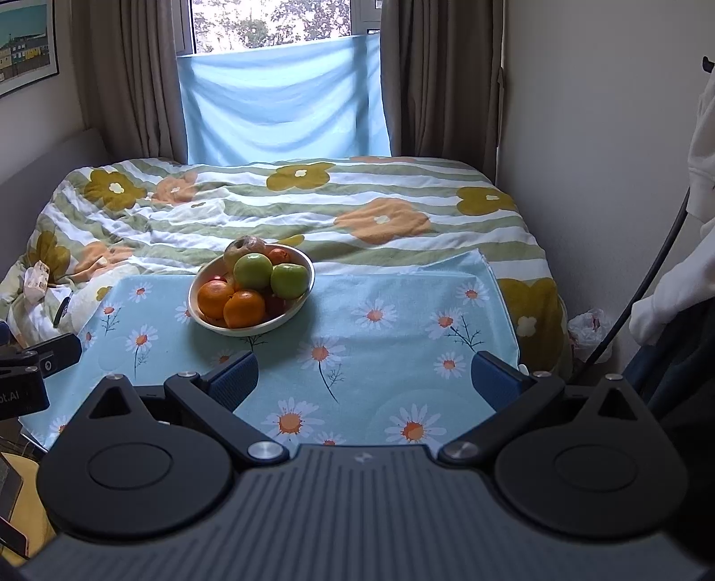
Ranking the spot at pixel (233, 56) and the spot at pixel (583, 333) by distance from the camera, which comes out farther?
The spot at pixel (233, 56).
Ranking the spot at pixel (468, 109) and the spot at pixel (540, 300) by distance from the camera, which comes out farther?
The spot at pixel (468, 109).
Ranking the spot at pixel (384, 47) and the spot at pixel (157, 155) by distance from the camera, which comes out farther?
The spot at pixel (157, 155).
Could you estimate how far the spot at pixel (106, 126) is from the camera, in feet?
4.3ft.
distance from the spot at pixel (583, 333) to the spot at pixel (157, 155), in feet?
6.7ft.
